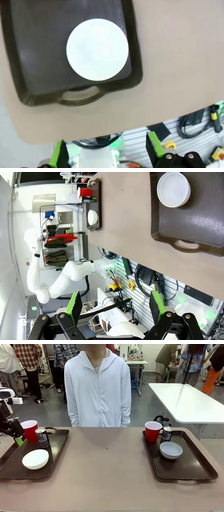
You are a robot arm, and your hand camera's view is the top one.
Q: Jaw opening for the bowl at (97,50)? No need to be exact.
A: 4 inches
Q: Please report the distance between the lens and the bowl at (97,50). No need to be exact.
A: 10 inches
